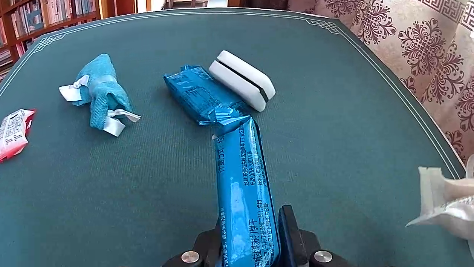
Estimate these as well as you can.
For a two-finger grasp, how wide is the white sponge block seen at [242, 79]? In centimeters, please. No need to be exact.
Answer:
About 3 centimeters.
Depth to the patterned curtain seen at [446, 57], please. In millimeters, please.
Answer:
Close to 263 millimeters.
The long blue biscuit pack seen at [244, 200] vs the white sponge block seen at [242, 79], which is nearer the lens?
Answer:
the long blue biscuit pack
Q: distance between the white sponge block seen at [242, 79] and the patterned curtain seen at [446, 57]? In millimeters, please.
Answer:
339 millimeters or so.
